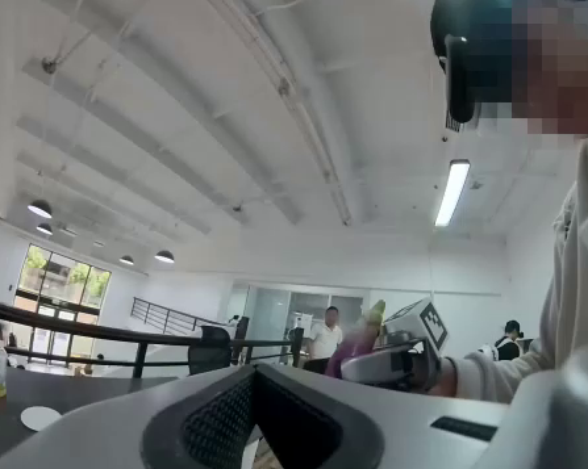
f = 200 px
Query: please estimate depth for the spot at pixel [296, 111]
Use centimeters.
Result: Its depth is about 218.4 centimeters.
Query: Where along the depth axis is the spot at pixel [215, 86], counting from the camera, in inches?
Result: About 83.0 inches from the camera.
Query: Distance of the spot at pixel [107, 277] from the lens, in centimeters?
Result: Close to 532.6 centimeters.
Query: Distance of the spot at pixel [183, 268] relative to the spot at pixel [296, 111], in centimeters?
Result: Around 580.5 centimeters, point to point.
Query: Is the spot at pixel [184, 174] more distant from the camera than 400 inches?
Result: No
